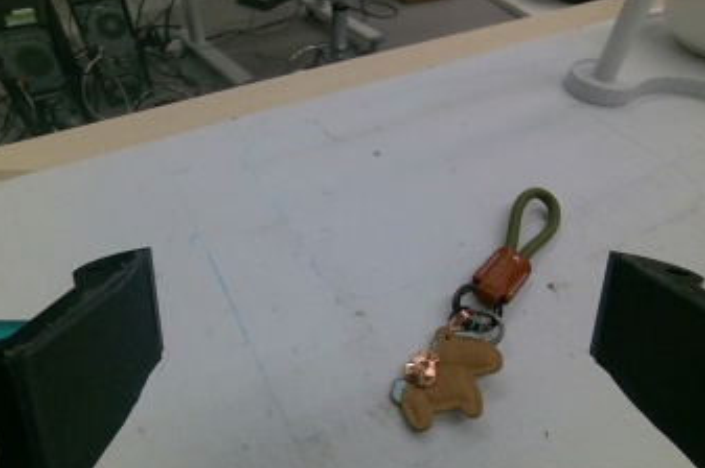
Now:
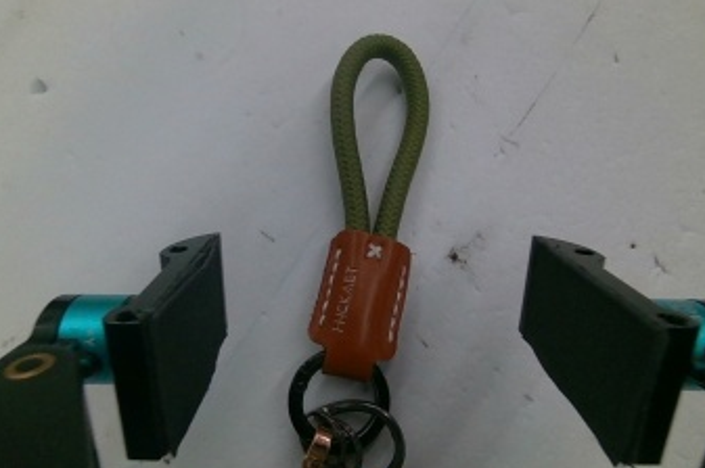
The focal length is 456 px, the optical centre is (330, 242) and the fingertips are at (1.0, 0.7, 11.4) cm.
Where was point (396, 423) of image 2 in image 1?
[503, 325]
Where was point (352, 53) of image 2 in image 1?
[526, 192]
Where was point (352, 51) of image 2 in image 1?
[529, 189]
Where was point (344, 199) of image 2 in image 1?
[506, 239]
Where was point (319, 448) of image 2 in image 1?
[461, 316]
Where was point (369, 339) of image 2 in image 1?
[501, 284]
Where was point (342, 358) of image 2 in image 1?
[487, 286]
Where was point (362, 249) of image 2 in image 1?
[511, 255]
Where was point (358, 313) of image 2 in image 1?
[500, 275]
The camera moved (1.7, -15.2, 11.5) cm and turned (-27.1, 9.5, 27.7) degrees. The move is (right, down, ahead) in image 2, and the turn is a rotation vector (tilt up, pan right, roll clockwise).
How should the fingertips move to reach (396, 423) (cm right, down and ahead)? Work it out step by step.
In image 1: (503, 325)
Lens distortion: small
Corrected for the turn = (503, 325) rotated by (27.1, -9.5, -27.7) degrees = (397, 38)
Disparity in y = 38 - 423 = -385 px
Pixels from centre = 38 - 242 = -204 px
Depth = (focal length × move down - pixels from centre × move ahead) / disparity = (456 × (-15.2) - (-204) × 11.5) / (-385) = (-6931.2 - (-2346)) / (-385) = -4585.2 / (-385) = 11.9 cm
Right of the camera = (x - centre x) × depth / focal length = (396 - 330) × 11.9 / 456 = 1.7 cm
Down from the camera = (y - centre y) × depth / focal length = (423 - 242) × 11.9 / 456 = 4.7 cm
From the fingertips = (right, down, depth) - fingertips = (1.7, 4.7, 11.9) - (1.0, 0.7, 11.4) = (0.7, 4.0, 0.5) cm
Is that point where the fingertips would close? no
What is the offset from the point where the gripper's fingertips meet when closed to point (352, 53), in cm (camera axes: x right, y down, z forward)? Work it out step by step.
In image 1: (526, 192)
Lens distortion: small
Corrected for the turn = (526, 192) rotated by (27.1, -9.5, -27.7) degrees = (367, -130)
Disparity in y = -130 - 53 = -183 px
Pixels from centre = -130 - 242 = -372 px
Depth = (focal length × move down - pixels from centre × move ahead) / disparity = (456 × (-15.2) - (-372) × 11.5) / (-183) = (-6931.2 - (-4278)) / (-183) = -2653.2 / (-183) = 14.5 cm
Right of the camera = (x - centre x) × depth / focal length = (352 - 330) × 14.5 / 456 = 0.7 cm
Down from the camera = (y - centre y) × depth / focal length = (53 - 242) × 14.5 / 456 = -6.0 cm
From the fingertips = (right, down, depth) - fingertips = (0.7, -6.0, 14.5) - (1.0, 0.7, 11.4) = (-0.3, -6.7, 3.1) cm
Is that point where the fingertips would close? no
